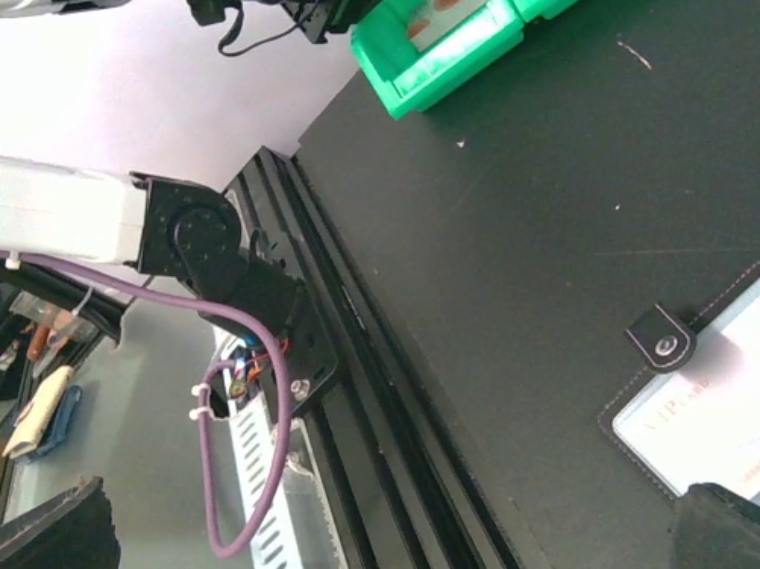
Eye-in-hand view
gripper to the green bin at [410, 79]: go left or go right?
Right.
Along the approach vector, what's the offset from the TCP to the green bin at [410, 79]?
Roughly 16.4 inches.
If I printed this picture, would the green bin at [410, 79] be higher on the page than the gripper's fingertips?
Yes.
